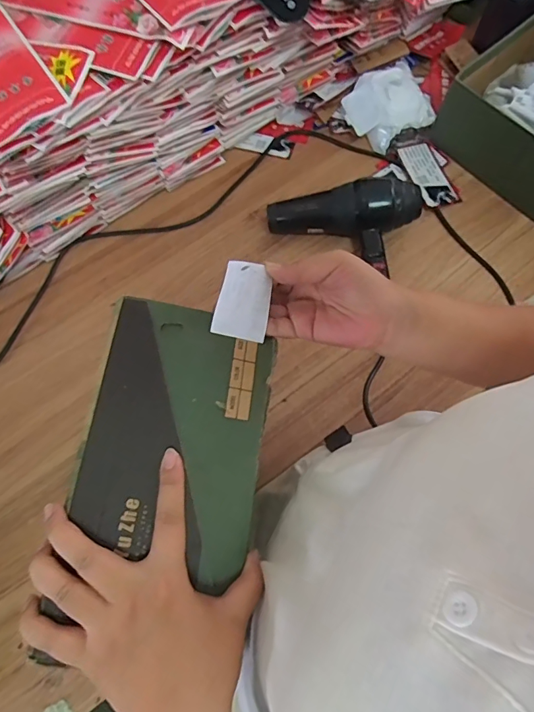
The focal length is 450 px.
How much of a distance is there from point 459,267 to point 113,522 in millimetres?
655

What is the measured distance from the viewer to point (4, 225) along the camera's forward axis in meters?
0.661

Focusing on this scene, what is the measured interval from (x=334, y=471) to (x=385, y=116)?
0.674m

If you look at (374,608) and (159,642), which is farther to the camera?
(159,642)

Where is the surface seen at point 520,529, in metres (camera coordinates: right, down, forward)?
(0.101, 0.069, 0.178)

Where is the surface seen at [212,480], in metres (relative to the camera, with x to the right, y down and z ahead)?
(-0.040, 0.092, 0.331)

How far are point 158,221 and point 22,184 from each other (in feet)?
0.736

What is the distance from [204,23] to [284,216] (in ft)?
0.920

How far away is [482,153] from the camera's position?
74.0 centimetres

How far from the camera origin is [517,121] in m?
0.672

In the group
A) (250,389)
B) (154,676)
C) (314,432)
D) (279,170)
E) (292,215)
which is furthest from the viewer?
(279,170)

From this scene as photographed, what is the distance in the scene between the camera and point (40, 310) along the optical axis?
727mm

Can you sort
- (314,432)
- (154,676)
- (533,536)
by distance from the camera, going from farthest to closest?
(314,432) > (154,676) > (533,536)

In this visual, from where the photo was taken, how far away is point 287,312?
0.385m

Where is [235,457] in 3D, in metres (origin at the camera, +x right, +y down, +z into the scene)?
(-0.024, 0.077, 0.341)

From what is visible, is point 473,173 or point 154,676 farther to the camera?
point 473,173

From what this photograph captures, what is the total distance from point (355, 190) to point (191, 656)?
630 mm

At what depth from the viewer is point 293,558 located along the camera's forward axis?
287 mm

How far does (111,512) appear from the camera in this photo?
0.990ft

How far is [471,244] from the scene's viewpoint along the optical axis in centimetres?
74.5

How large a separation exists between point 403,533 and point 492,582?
46 millimetres

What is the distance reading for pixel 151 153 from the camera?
0.725 meters

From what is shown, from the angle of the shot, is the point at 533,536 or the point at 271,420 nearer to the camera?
the point at 533,536
